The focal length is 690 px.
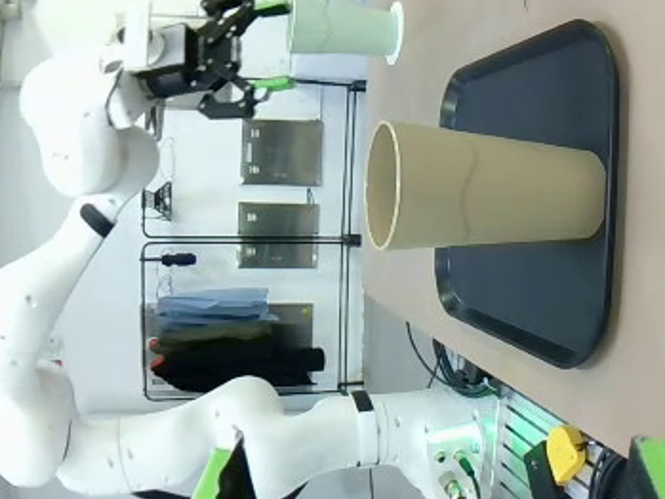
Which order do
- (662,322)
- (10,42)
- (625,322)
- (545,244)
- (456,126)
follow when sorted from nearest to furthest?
(662,322) < (625,322) < (545,244) < (456,126) < (10,42)

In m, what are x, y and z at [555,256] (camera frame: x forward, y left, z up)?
(0.531, -0.176, -0.005)

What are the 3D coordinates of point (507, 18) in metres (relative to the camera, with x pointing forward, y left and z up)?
(0.620, -0.162, 0.221)

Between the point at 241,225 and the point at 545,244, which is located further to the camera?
the point at 241,225

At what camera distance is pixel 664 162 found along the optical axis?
0.398 m

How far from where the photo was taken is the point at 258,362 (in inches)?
167.31

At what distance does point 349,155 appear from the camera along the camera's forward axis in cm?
450.0

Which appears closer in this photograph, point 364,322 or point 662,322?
point 662,322

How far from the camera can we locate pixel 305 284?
4.441 m

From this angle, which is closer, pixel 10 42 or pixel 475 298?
pixel 475 298

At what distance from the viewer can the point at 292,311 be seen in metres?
4.423

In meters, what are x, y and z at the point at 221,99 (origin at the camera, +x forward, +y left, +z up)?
(0.786, 0.130, 0.172)

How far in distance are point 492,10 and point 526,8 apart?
0.082 meters

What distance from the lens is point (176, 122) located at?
433.4 centimetres

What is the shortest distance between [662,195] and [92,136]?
1.847ft

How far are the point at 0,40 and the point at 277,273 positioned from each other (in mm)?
2441

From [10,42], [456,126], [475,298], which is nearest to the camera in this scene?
[475,298]

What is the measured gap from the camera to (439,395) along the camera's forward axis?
3.325 ft

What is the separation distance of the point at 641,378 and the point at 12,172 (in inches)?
175.09

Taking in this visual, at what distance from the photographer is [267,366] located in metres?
4.260

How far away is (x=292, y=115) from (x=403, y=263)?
362.4cm

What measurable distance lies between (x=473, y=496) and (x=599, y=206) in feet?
1.992

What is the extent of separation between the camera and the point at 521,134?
23.09 inches
